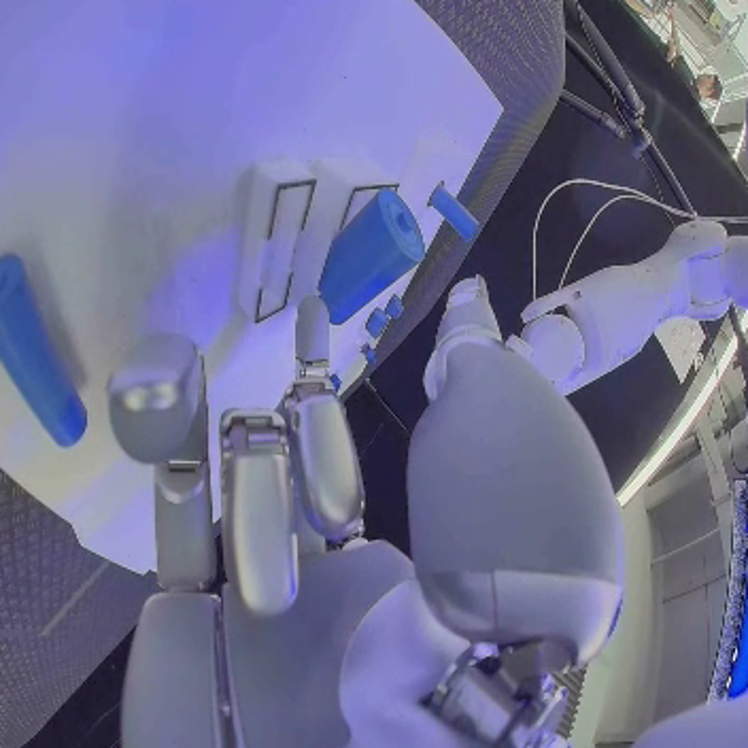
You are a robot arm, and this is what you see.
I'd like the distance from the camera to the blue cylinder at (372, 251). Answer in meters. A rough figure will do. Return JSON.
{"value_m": 0.11}
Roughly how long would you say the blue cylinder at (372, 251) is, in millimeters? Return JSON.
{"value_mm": 51}
